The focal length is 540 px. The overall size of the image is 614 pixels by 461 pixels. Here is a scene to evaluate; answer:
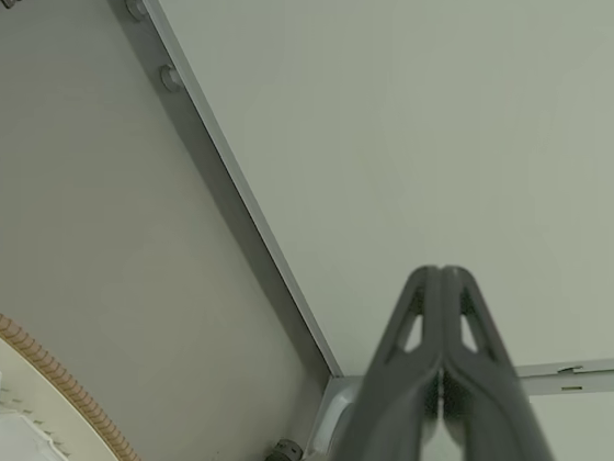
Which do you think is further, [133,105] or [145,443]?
[133,105]

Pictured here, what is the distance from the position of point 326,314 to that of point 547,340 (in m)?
0.356

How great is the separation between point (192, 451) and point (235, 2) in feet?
1.823

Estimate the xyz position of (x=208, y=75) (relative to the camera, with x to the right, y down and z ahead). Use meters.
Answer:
(-0.118, -0.194, 0.717)

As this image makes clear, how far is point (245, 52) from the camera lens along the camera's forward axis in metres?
0.684

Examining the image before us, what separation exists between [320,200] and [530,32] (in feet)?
1.147

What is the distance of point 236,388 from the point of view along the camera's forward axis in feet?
2.688

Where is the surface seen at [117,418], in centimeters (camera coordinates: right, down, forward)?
(-20.4, 20.7, 63.0)

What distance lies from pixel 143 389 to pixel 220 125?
344 millimetres

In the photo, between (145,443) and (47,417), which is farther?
(145,443)

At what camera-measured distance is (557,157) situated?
62.0 cm

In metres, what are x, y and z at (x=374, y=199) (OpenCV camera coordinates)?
(0.093, -0.043, 0.734)

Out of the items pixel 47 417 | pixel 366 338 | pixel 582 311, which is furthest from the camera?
pixel 366 338

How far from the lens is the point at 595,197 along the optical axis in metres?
0.629

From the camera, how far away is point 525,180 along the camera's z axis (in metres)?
0.649

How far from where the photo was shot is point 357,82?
657mm

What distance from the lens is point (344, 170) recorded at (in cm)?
72.7

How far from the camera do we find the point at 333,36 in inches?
25.06

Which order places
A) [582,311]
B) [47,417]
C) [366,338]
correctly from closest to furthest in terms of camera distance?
[47,417] → [582,311] → [366,338]

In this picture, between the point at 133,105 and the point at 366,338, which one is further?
the point at 366,338

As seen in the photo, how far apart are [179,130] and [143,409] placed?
1.234ft

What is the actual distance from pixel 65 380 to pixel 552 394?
0.728 m

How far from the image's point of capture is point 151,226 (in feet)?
2.390
